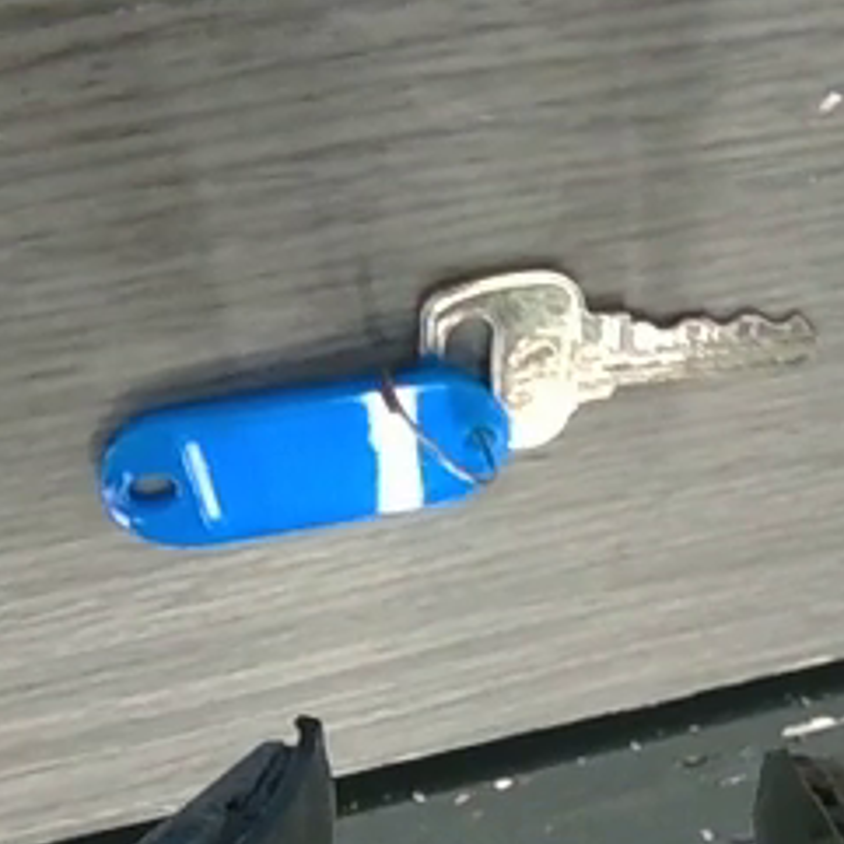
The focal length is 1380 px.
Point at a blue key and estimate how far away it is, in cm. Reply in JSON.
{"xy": [239, 467], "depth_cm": 16.2}
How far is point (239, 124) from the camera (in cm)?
13.4
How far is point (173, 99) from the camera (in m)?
0.13
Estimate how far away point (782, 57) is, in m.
0.15
